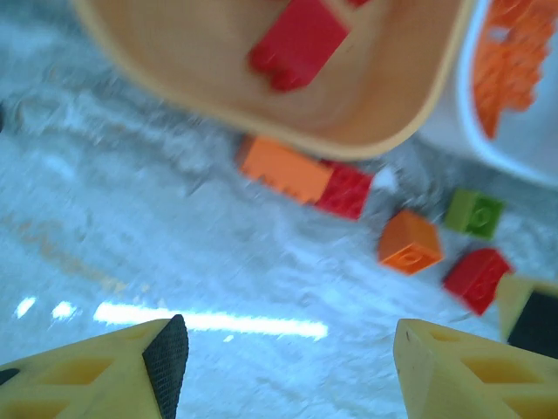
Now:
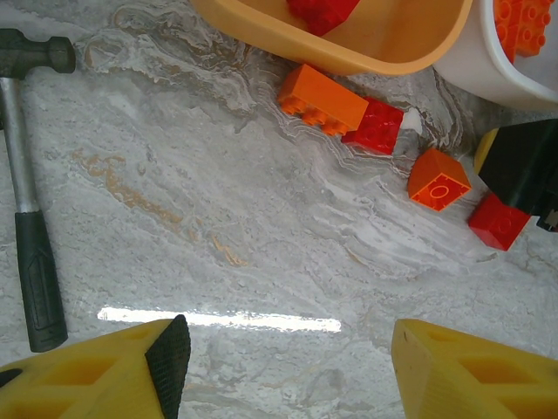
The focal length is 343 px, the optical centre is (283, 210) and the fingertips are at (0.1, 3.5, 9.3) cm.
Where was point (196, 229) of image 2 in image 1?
[141, 295]
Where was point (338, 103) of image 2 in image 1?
[298, 175]
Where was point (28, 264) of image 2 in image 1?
out of view
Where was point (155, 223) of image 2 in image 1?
[96, 290]
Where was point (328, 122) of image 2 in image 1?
[287, 190]
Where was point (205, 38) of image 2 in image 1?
[153, 97]
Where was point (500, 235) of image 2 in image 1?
[473, 301]
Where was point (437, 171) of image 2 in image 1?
[408, 240]
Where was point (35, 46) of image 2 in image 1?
out of view
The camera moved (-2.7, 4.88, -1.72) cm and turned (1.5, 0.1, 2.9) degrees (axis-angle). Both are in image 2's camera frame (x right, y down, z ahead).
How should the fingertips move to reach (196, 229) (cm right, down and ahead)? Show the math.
Same point in image 1: (141, 295)
Lens distortion: small
With the camera's turn undone = (141, 295) rotated by (-1.5, -0.1, -2.9) degrees = (144, 312)
Disparity in y = 312 − 229 = 83 px
Pixels from centre = 312 − 210 = 102 px
Depth = (focal length × move down − pixels from centre × move ahead) / disparity = (343 × 4.88 − 102 × (-1.72)) / 83 = (1673.84 − (-175.44)) / 83 = 1849.28 / 83 = 22.3 cm
Right of the camera = (x − centre x) × depth / focal length = (196 − 283) × 22.3 / 343 = -5.7 cm
Down from the camera = (y − centre y) × depth / focal length = (229 − 210) × 22.3 / 343 = 1.2 cm
Offset = (right, down, depth) − fingertips = (-5.7, 1.2, 22.3) − (0.1, 3.5, 9.3) = (-5.8, -2.3, 13.0) cm
Between the fingers? no
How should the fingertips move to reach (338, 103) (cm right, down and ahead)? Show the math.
Same point in image 1: (298, 175)
Lens distortion: small
With the camera's turn undone = (298, 175) rotated by (-1.5, -0.1, -2.9) degrees = (296, 183)
Disparity in y = 183 − 103 = 80 px
Pixels from centre = 183 − 210 = -27 px
Depth = (focal length × move down − pixels from centre × move ahead) / disparity = (343 × 4.88 − (-27) × (-1.72)) / 80 = (1673.84 − 46.44) / 80 = 1627.4 / 80 = 20.3 cm
Right of the camera = (x − centre x) × depth / focal length = (338 − 283) × 20.3 / 343 = 3.3 cm
Down from the camera = (y − centre y) × depth / focal length = (103 − 210) × 20.3 / 343 = -6.3 cm
Offset = (right, down, depth) − fingertips = (3.3, -6.3, 20.3) − (0.1, 3.5, 9.3) = (3.2, -9.8, 11.0) cm
Between the fingers? no
